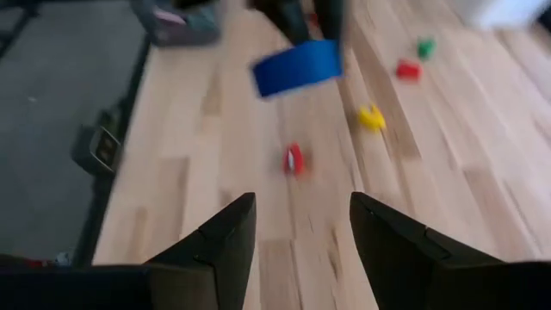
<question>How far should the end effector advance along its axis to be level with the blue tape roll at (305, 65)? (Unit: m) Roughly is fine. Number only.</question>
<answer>0.09</answer>
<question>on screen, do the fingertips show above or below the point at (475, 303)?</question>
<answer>above</answer>
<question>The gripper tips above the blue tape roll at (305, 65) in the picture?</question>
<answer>no</answer>
